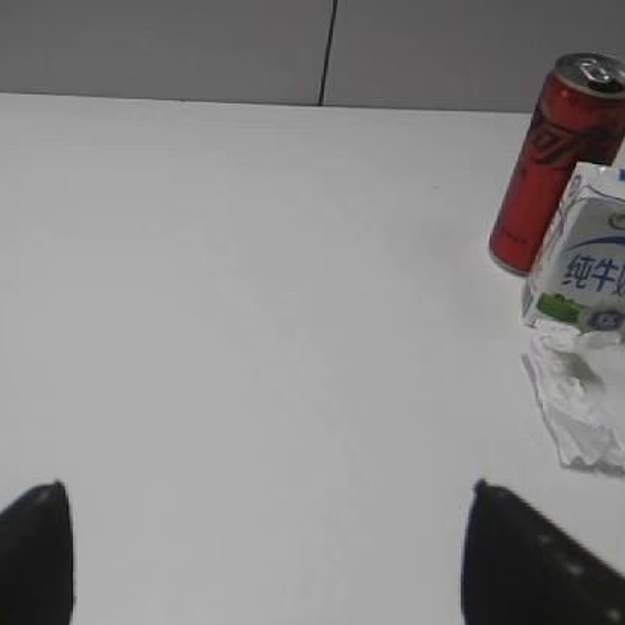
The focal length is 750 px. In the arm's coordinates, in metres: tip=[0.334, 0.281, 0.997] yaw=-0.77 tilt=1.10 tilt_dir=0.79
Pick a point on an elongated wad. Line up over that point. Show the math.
Elongated wad: pixel (578, 406)
Where the gripper would land: below the picture
Error right in the picture ≈ 0.195 m
Error up in the picture ≈ 0.213 m
Picture right, in the arm's axes = (cos(yaw), sin(yaw)) = (cos(-0.77), sin(-0.77)) = (0.718, -0.696)
Picture up, in the arm's axes = (-sin(yaw), cos(yaw)) = (0.696, 0.718)
Move = error right * picture right + error up * picture up = 0.195 * (0.718, -0.696) + 0.213 * (0.696, 0.718) = (0.288, 0.017) m
Goal = tip + move = (0.334, 0.281) + (0.288, 0.017) = (0.622, 0.298) m
Length of the move = sqrt(0.288^2 + 0.017^2) = 0.289 m
Lined up already (within 0.02 m)? 0.289 >= 0.02, so no
